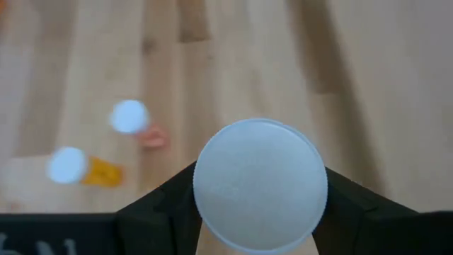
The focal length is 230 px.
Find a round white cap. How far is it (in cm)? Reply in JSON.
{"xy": [129, 117], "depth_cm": 17.0}
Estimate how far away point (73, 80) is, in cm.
25.6
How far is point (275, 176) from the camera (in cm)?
7.5
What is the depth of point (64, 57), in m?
0.267
